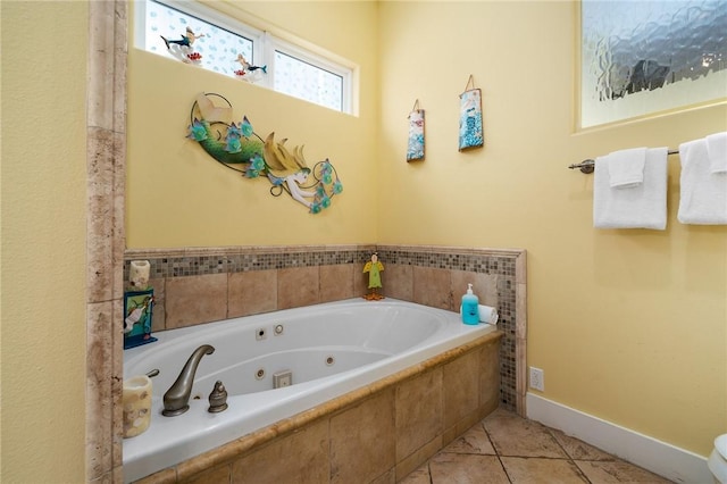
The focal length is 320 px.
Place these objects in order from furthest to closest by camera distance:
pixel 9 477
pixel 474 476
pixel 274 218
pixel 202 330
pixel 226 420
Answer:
pixel 274 218 > pixel 202 330 > pixel 474 476 > pixel 226 420 > pixel 9 477

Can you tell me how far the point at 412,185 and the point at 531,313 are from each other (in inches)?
47.0

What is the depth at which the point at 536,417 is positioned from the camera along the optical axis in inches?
68.2

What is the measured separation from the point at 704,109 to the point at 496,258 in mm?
1058

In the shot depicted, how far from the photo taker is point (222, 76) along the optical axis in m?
1.87

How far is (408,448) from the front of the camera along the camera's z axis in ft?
4.33

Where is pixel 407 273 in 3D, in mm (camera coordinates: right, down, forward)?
(336, 240, 2430)

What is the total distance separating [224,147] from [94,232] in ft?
4.92

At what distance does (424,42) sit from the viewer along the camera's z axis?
2324mm

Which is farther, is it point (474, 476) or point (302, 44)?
point (302, 44)

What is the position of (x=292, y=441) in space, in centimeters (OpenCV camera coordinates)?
(-21, 60, 96)

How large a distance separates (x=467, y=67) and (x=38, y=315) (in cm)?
234

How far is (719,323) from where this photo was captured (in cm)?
124

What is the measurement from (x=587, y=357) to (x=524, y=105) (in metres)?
1.39

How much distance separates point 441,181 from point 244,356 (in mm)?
1676

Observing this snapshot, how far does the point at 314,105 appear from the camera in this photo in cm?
228

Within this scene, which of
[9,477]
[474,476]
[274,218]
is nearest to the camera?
[9,477]

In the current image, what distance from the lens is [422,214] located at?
7.73ft

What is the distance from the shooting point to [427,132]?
7.57ft

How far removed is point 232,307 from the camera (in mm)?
1905

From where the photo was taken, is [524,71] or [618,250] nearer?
[618,250]

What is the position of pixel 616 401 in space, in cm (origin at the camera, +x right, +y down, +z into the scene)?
(119, 75, 149)

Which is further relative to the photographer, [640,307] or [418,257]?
[418,257]
